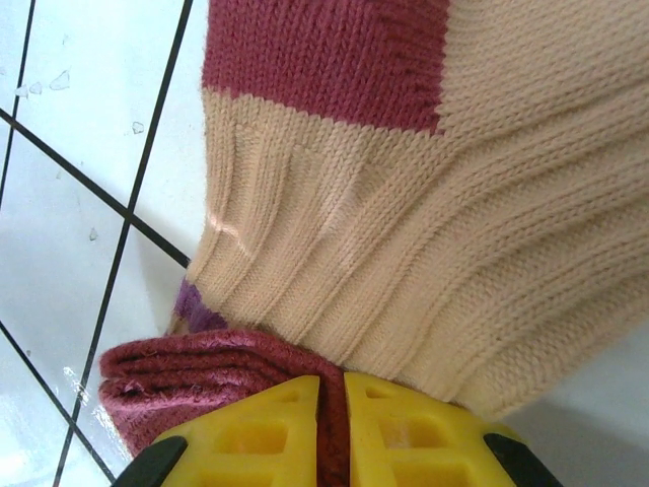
- the beige sock @ x=487, y=203 compared to the table tiles @ x=100, y=82, nearer: beige sock
- more distant of the spot at x=236, y=393 / the spot at x=42, y=415: spot at x=42, y=415
- the spot at x=361, y=126 distance to camera (inches): 2.7
